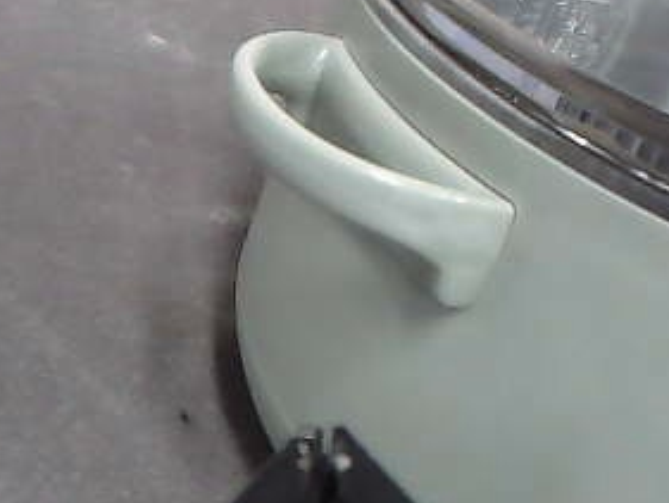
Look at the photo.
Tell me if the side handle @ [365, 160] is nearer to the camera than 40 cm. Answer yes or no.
yes
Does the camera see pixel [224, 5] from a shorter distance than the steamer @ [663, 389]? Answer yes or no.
no
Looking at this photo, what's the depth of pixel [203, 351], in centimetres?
33.6 cm.
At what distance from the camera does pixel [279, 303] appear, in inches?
It's about 10.9 in away.
